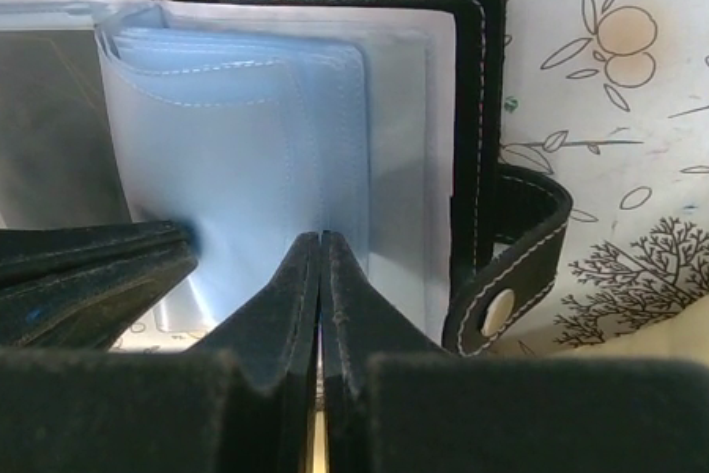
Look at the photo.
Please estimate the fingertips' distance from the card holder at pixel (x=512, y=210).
4.5 centimetres.
